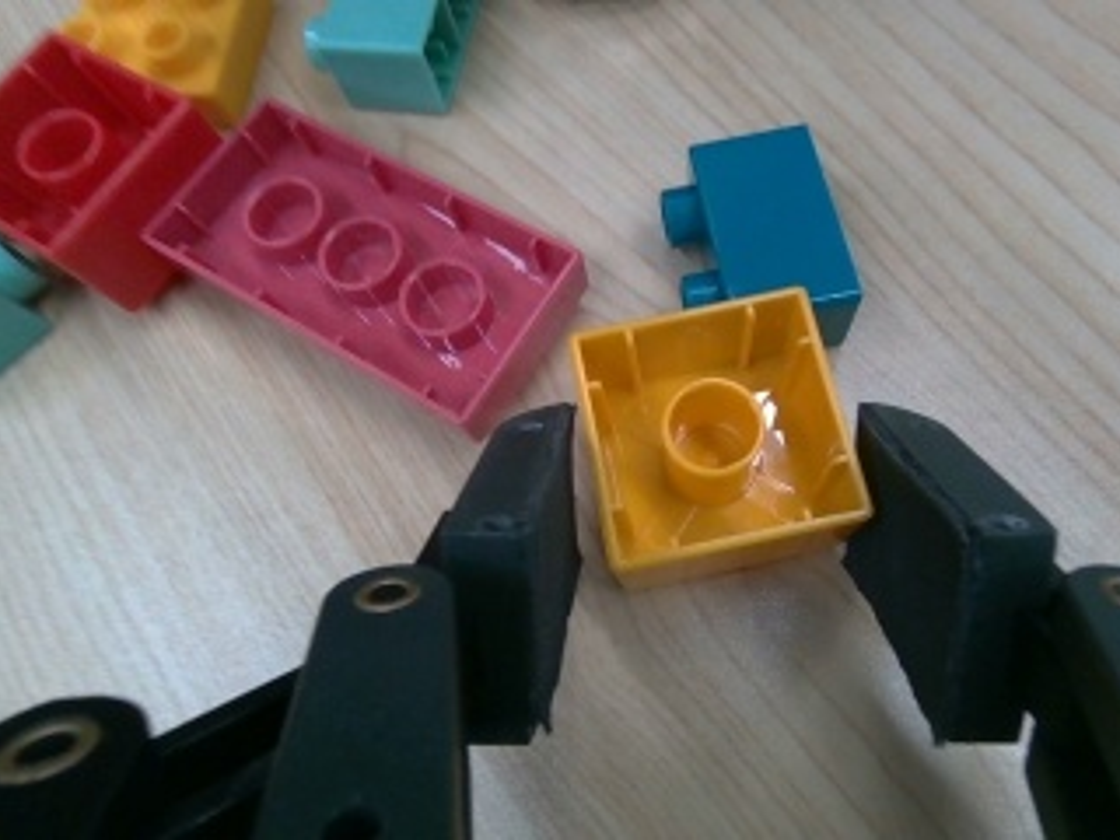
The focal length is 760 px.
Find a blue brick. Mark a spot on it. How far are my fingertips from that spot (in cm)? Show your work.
Where the fingertips would meet: at (712, 463), depth ≈ 11.2 cm
Blue brick: at (390, 43), depth ≈ 12.8 cm
Ahead = object depth - fingertip depth = 12.8 - 11.2 = 1.6 cm
Right of the fingertips ≈ -5.3 cm
Down from the fingertips ≈ -7.0 cm
Distance = √(ahead² + right² + down²) = √(1.6² + (-5.3)² + (-7.0)²) = 8.9 cm
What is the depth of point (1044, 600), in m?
0.068
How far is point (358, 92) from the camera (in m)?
0.138
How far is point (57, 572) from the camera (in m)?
0.116
